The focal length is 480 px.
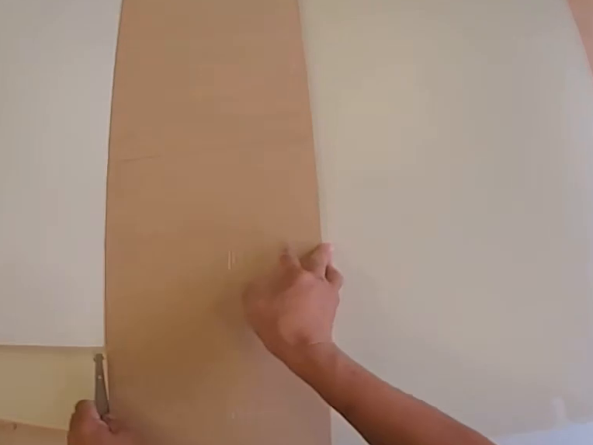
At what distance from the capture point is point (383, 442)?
389mm

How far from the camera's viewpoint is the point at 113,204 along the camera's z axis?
603 mm

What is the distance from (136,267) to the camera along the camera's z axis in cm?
58.0

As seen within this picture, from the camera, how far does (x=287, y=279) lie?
482 mm

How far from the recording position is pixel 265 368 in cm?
54.0

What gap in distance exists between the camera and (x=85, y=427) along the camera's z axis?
475 millimetres

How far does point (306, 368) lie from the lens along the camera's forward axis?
424mm

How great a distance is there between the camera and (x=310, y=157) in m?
0.608

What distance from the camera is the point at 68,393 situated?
517 mm
